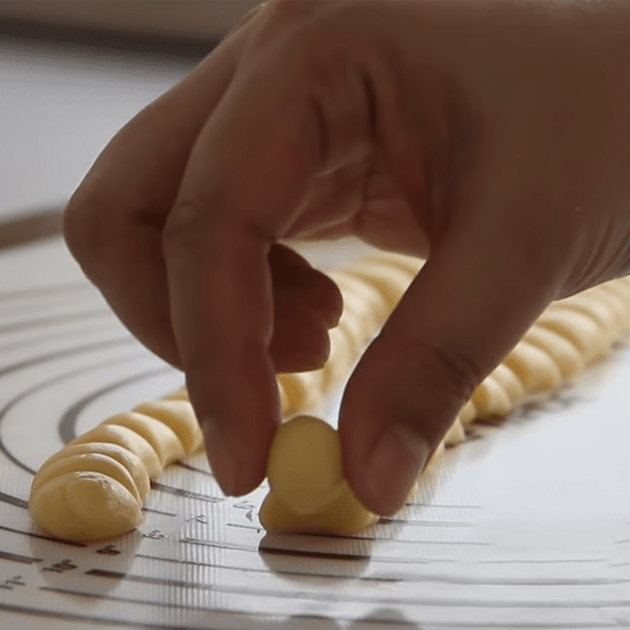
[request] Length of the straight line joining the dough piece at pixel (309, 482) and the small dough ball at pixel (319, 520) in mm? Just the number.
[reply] 24
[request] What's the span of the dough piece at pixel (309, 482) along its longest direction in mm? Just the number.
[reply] 27
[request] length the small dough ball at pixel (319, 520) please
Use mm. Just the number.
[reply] 28
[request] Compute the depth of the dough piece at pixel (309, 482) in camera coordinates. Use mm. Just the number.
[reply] 406
